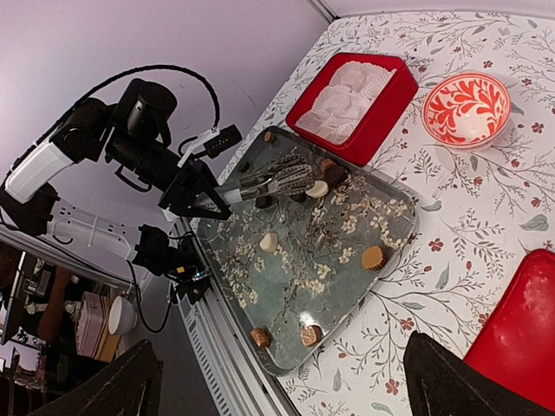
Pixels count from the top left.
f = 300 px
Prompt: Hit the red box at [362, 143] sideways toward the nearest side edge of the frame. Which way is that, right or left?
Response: Right

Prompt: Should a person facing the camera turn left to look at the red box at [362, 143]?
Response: Yes

